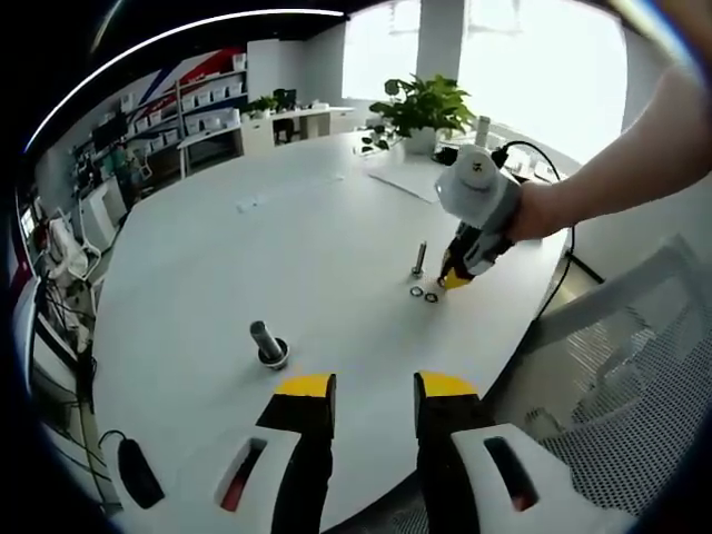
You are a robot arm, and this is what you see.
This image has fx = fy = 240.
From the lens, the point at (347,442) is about 18.4 centimeters away.
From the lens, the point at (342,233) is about 43.3 centimeters away.
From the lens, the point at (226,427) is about 17.5 centimeters away.
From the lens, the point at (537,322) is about 29.2 centimeters away.
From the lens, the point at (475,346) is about 26.8 centimeters away.
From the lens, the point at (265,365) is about 22.5 centimeters away.
